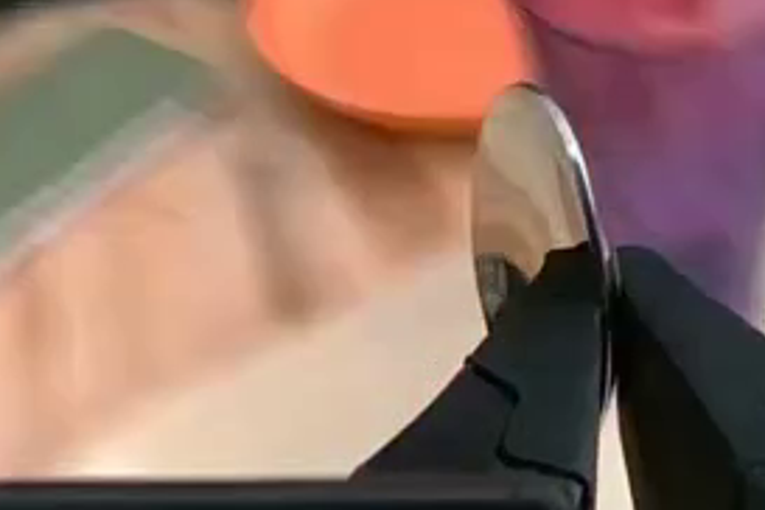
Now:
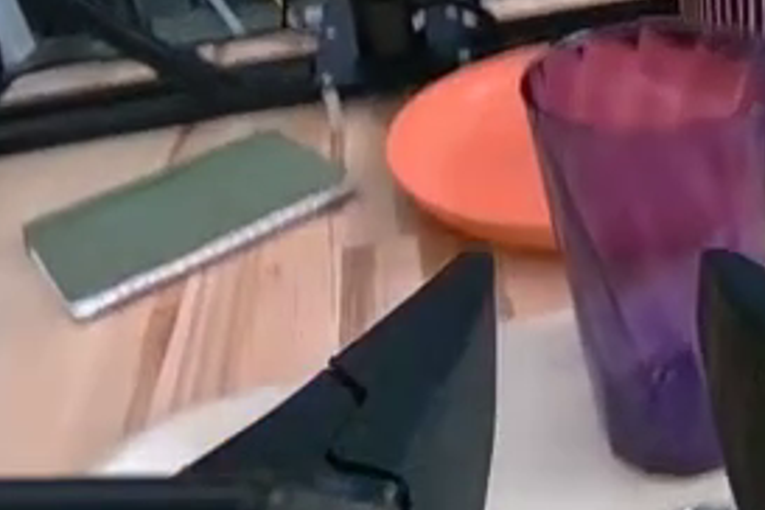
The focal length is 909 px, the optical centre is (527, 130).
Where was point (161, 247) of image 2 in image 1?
[2, 203]
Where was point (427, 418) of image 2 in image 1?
on the gripper
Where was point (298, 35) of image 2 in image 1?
out of view
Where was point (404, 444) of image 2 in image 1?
on the gripper
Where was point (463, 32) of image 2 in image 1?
out of view
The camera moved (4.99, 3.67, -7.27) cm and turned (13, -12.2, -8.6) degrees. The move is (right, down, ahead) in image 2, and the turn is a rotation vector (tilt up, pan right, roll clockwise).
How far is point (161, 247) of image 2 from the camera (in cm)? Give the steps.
Same point in image 1: (2, 203)
Lens distortion: small
With the camera's turn undone = (2, 203) rotated by (-13, 12.2, 8.6) degrees = (203, 338)
Parallax in y = 338 - 247 = 91 px
Pixels from centre = 338 - 130 = 208 px
Depth = (focal length * move down - pixels from centre * move ahead) / parallax = (909 * 3.67 - 208 * (-7.27)) / 91 = (3336.03 - (-1512.16)) / 91 = 4848.19 / 91 = 53.3 cm
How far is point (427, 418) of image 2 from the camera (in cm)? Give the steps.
Same point in image 1: it moves with the camera, so can't triangulate
Depth by eye ≈ 6.4 cm
